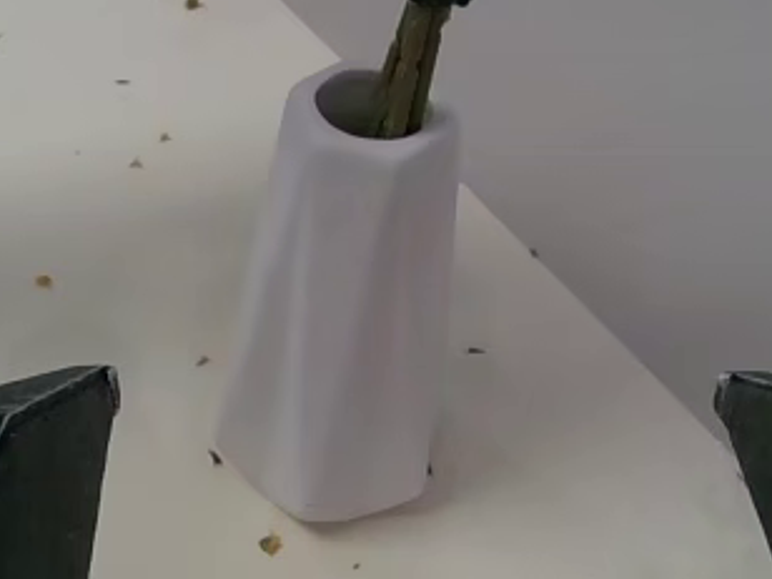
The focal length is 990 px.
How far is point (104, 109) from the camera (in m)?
0.471
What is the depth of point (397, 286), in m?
0.266
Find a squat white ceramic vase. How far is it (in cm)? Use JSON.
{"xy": [334, 387], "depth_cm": 28.5}
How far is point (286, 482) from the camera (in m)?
0.312
